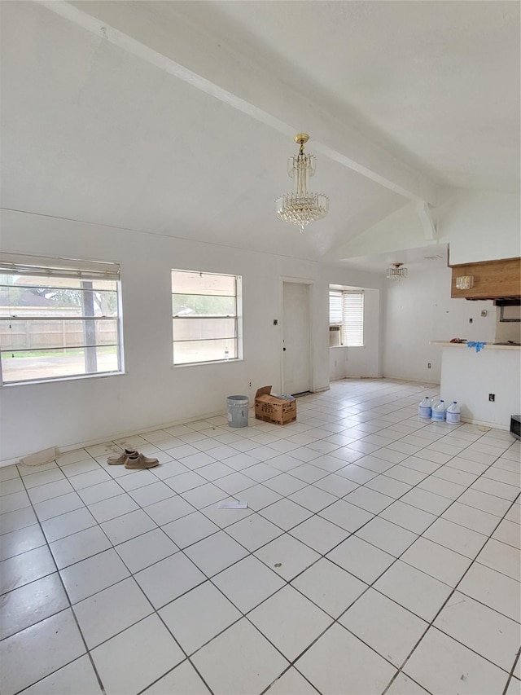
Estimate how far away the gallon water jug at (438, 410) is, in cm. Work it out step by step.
Opposite edges: (440, 400), (440, 421)
Real span across the line of sight ≈ 30.7 cm
Apparent span = 421 - 400 = 21 px
Focal length ≈ 340 px
Distance from the camera = focal length × real span / apparent span = 340 × 30.7 / 21 = 497.0 cm
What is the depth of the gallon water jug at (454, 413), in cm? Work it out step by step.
Opposite edges: (453, 401), (453, 424)
Real span across the line of sight ≈ 31.4 cm
Apparent span = 424 - 401 = 23 px
Distance from the camera = focal length × real span / apparent span = 340 × 31.4 / 23 = 464.2 cm
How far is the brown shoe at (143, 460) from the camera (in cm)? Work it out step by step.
Opposite edges: (124, 462), (159, 462)
Real span across the line of sight ≈ 35.2 cm
Apparent span = 159 - 124 = 35 px
Distance from the camera = focal length × real span / apparent span = 340 × 35.2 / 35 = 341.9 cm
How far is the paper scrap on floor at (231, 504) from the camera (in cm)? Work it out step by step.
Opposite edges: (218, 504), (247, 504)
Real span across the line of sight ≈ 23.1 cm
Apparent span = 247 - 218 = 29 px
Distance from the camera = focal length × real span / apparent span = 340 × 23.1 / 29 = 270.8 cm
